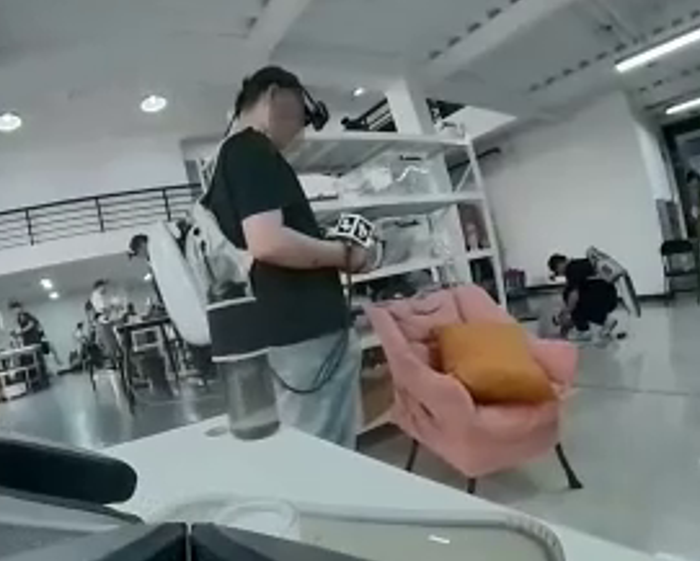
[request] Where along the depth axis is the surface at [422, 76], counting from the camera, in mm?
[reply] About 3919 millimetres.
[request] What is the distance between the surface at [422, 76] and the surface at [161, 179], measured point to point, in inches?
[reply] The distance is about 139.6 inches.
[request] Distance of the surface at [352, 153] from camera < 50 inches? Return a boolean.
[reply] False
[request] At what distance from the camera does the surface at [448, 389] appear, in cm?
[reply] The camera is 139.5 centimetres from the surface at [448, 389].
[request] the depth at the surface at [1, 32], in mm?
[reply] Depth: 1551 millimetres.
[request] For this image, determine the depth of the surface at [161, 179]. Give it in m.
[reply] 5.026 metres from the camera.
